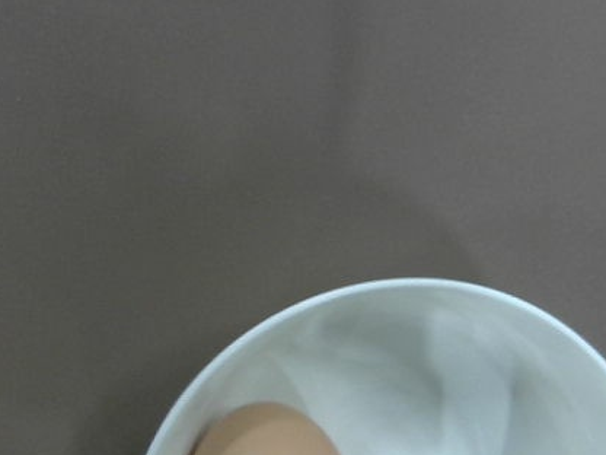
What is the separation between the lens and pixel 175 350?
7.30 inches

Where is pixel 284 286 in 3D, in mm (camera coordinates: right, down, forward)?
(-5, 16, 184)

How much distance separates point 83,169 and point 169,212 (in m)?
0.024

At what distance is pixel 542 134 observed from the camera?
181 millimetres

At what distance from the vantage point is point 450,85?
0.590ft

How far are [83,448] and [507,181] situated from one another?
13.5cm

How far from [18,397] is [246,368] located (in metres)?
0.064

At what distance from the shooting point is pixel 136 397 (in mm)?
186

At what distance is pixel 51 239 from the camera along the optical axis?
0.183 m

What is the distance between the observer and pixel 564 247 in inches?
7.26

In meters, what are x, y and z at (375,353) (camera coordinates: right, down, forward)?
(0.019, 0.033, 0.176)

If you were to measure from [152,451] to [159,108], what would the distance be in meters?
0.085

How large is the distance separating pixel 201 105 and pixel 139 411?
0.083 metres

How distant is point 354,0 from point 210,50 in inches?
1.57

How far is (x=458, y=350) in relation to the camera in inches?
6.77

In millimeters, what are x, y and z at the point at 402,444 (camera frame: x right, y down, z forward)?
(26, 57, 178)

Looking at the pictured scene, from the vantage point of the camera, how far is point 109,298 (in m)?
0.184

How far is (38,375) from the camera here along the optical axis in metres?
0.185
